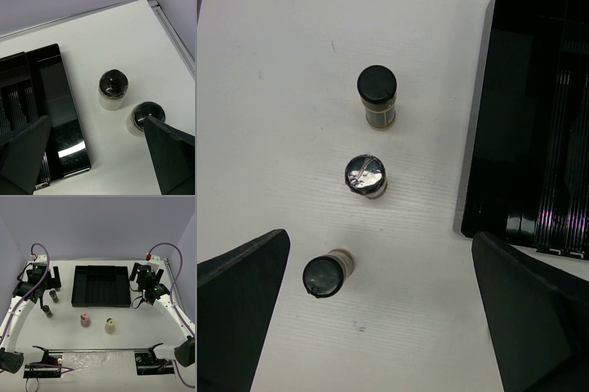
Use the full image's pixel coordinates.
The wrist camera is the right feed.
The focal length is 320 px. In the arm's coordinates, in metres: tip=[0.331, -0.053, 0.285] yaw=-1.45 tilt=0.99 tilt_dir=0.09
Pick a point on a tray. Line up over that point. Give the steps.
Tray: pixel (518, 122)
Where the gripper would land: (381, 237)
Gap right in the picture ≈ 0.181 m
Gap up in the picture ≈ 0.150 m
Picture right, in the arm's axes = (cos(yaw), sin(yaw)) = (cos(-1.45), sin(-1.45)) = (0.121, -0.993)
Picture up, in the arm's axes = (-sin(yaw), cos(yaw)) = (0.993, 0.121)
Move = gap right × picture right + gap up × picture up = 0.181 × (0.121, -0.993) + 0.150 × (0.993, 0.121) = (0.171, -0.162) m
New position = tip + move = (0.331, -0.053) + (0.171, -0.162) = (0.502, -0.215) m
Distance to move = √(0.171² + (-0.162)²) = 0.236 m
Lined up before the move (within 0.02 m)? 0.236 ≥ 0.02, so no
